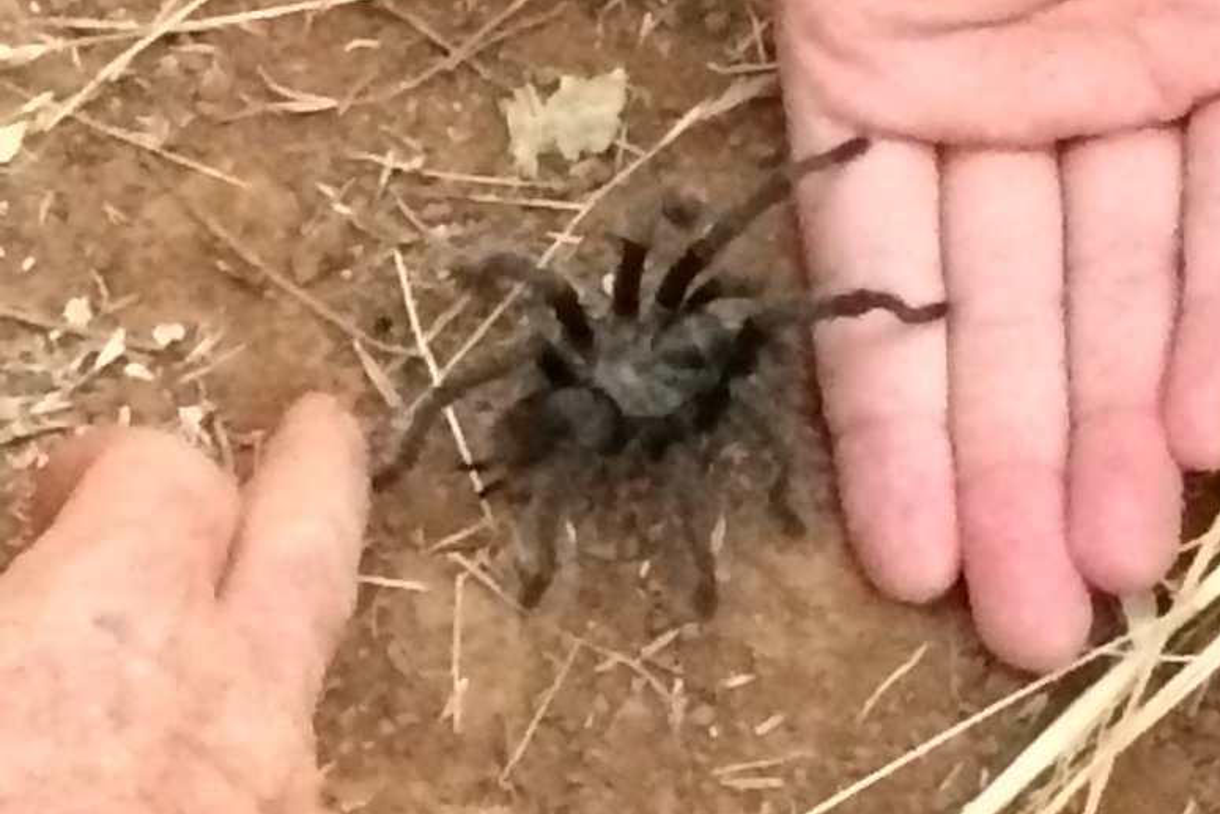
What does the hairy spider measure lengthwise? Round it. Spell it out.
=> three inches
